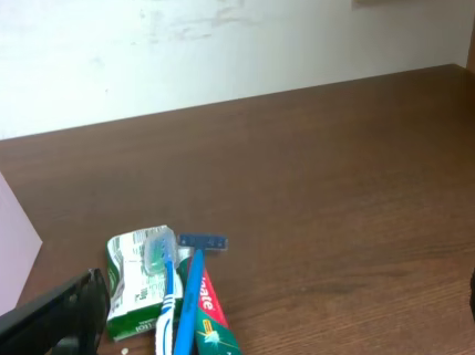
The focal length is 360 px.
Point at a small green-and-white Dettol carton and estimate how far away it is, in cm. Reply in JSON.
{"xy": [138, 288], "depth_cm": 26.7}
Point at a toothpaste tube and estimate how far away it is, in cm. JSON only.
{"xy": [209, 321], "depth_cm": 25.2}
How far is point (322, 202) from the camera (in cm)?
38.3
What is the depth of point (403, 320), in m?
0.264
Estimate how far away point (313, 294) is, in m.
0.287
